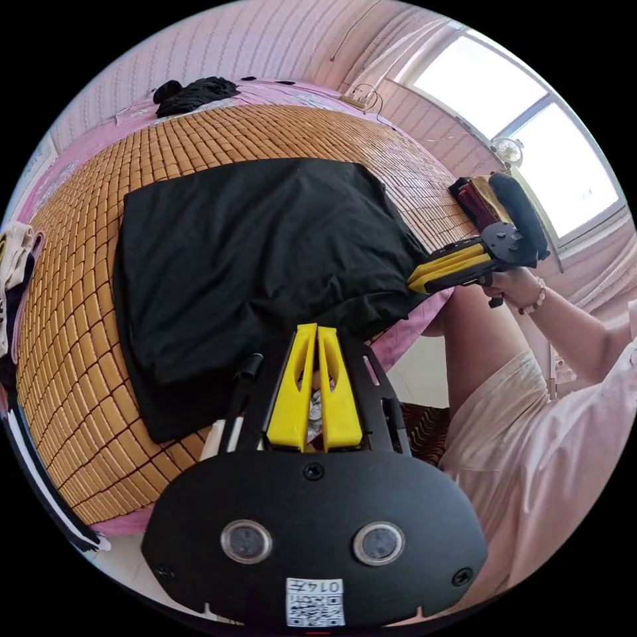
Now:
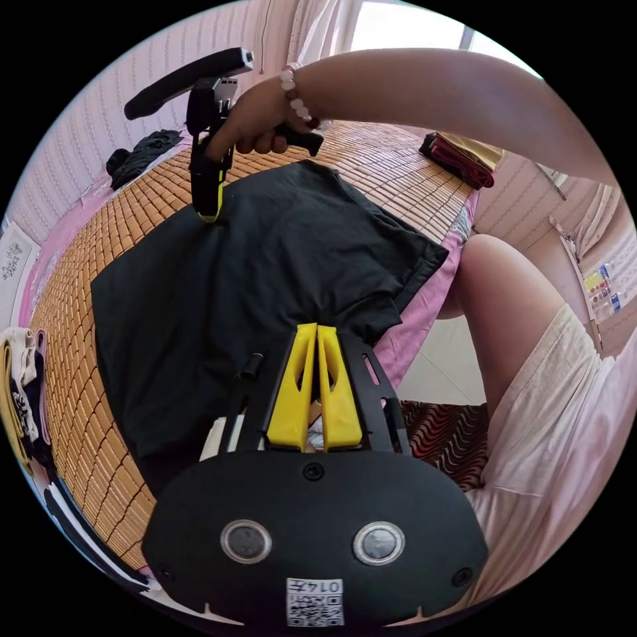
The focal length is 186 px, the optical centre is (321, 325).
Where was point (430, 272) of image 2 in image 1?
[434, 291]
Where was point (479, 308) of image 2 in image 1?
[460, 331]
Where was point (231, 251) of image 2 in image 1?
[290, 218]
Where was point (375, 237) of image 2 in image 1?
[402, 250]
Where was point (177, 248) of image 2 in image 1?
[236, 194]
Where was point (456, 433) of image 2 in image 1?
[418, 427]
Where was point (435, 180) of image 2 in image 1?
[454, 220]
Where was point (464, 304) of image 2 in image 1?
[446, 326]
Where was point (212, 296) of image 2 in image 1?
[268, 248]
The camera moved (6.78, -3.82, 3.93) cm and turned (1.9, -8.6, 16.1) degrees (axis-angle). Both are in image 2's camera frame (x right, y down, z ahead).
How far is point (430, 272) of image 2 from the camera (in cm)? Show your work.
Match in image 1: (434, 291)
Lens distortion: too large to triangulate
Depth ≈ 22.8 cm
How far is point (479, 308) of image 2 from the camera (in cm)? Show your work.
Match in image 1: (460, 331)
Lens distortion: too large to triangulate
Depth ≈ 26.8 cm
